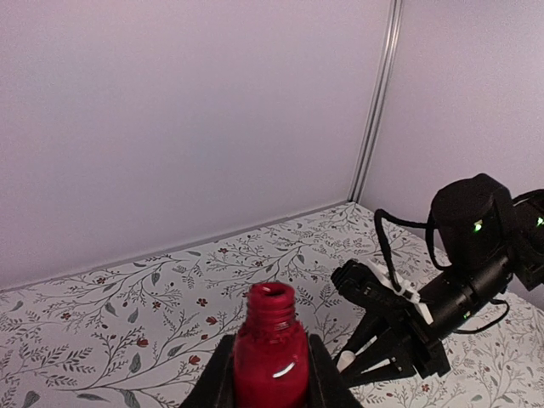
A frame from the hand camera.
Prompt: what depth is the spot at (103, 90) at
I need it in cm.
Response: around 35.7 centimeters

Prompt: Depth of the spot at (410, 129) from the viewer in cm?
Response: around 75.9 centimeters

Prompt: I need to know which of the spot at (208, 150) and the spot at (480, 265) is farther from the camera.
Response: the spot at (208, 150)

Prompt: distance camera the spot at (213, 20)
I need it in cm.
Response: around 41.8 centimeters

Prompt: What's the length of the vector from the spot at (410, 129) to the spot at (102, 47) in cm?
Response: around 78.1 centimeters

